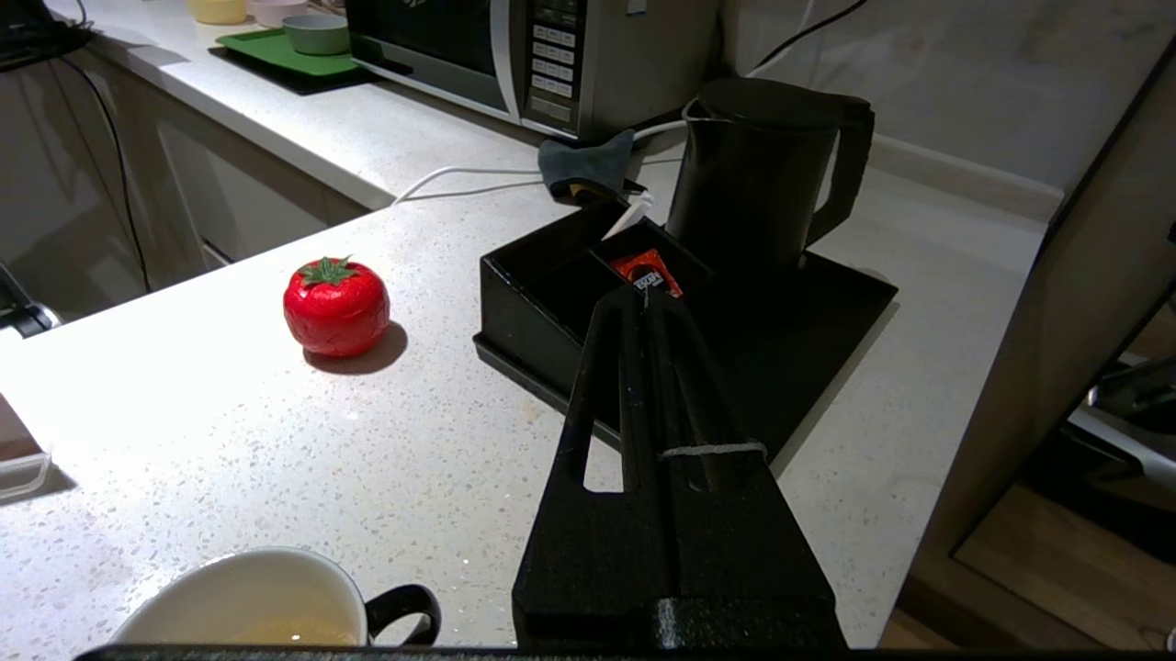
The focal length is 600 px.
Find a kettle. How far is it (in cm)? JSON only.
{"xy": [765, 125], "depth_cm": 44.7}
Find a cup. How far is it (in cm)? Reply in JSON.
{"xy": [271, 595], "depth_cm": 24.2}
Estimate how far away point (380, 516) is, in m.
0.367
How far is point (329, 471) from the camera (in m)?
0.389
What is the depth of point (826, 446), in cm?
45.0
